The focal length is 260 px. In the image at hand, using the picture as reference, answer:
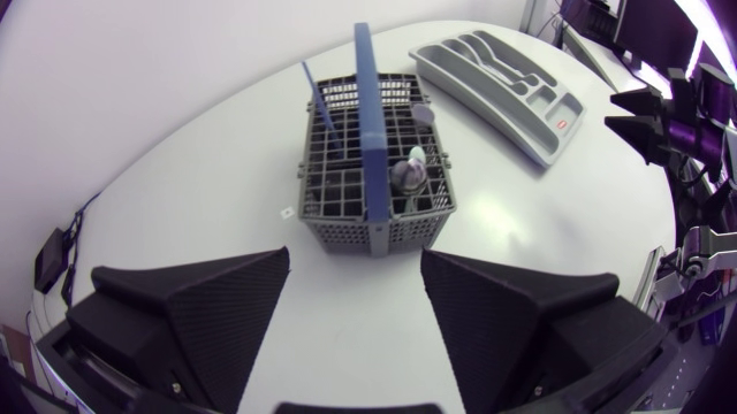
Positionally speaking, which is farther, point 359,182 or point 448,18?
point 448,18

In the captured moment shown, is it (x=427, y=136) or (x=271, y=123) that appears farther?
(x=271, y=123)

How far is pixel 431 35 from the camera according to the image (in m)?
0.636

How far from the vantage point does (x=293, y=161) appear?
1.399ft

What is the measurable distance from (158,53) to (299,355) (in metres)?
0.606

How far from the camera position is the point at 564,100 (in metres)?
0.450

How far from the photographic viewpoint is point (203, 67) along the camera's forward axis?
46.6 centimetres

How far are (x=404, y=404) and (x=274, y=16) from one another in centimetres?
73.7

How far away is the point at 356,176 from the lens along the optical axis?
26.3cm

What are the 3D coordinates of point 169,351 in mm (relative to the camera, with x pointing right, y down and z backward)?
(-40, 35, -36)

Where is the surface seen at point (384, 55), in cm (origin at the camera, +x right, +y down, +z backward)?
(6.4, -32.4, -58.1)

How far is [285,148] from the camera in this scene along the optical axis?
443 mm

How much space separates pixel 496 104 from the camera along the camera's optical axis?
45.9 cm

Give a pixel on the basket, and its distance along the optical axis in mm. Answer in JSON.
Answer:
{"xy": [369, 171], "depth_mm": 172}

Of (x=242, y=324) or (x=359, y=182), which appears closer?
(x=242, y=324)

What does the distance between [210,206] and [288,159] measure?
16.0cm

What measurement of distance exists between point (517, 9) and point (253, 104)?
1.307 metres

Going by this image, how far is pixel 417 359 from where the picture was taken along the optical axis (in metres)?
0.257
